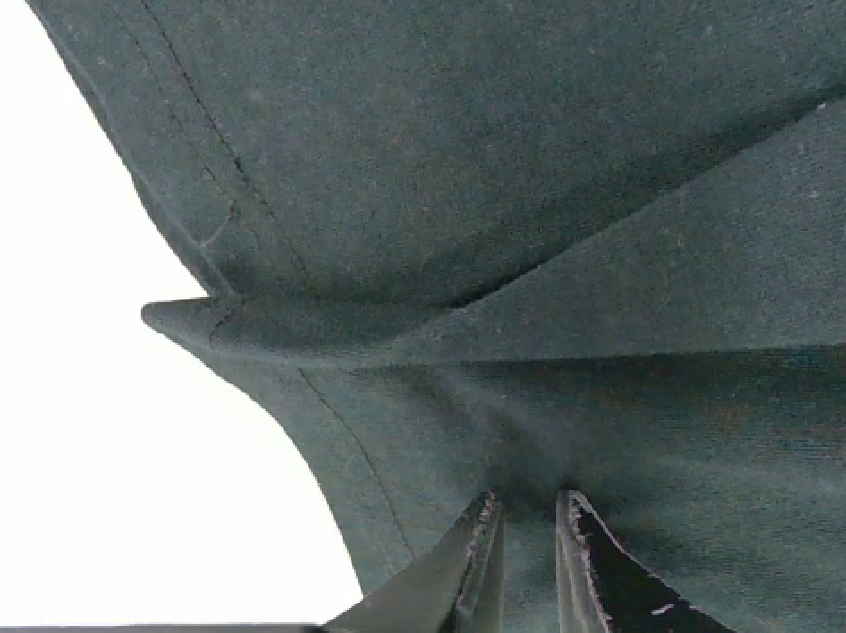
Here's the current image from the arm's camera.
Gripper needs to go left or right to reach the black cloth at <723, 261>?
right
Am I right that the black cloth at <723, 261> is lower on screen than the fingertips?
no
